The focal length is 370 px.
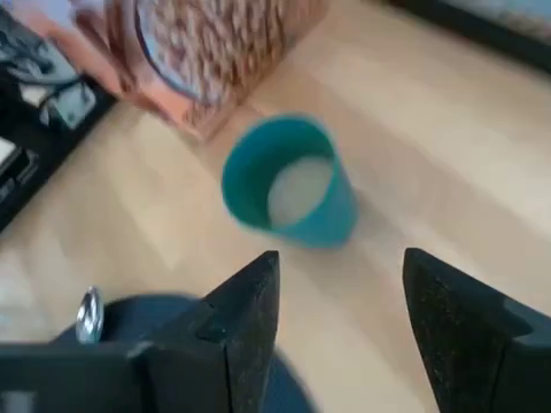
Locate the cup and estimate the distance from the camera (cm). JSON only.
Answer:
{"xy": [288, 184], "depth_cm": 28.6}

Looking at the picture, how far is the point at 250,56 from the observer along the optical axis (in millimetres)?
378

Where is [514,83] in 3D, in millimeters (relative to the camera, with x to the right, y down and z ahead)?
(193, -99, 282)

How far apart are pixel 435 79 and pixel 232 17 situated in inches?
7.66

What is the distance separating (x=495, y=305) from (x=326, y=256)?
0.797 feet

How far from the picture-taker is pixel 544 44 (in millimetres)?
267

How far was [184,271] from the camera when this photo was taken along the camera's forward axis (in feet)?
1.22

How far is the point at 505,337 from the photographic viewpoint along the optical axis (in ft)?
0.19

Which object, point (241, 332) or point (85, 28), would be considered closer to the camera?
point (241, 332)

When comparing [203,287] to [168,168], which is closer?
[203,287]

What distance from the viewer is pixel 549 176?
25.1cm

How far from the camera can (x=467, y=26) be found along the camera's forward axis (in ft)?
1.00

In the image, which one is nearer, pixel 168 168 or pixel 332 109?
pixel 332 109

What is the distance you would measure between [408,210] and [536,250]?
9.3 centimetres

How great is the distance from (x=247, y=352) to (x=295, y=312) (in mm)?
247

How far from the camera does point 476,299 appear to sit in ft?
0.23

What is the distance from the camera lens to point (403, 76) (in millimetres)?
330

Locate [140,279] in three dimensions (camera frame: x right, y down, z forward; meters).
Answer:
(-0.137, 0.075, 0.392)
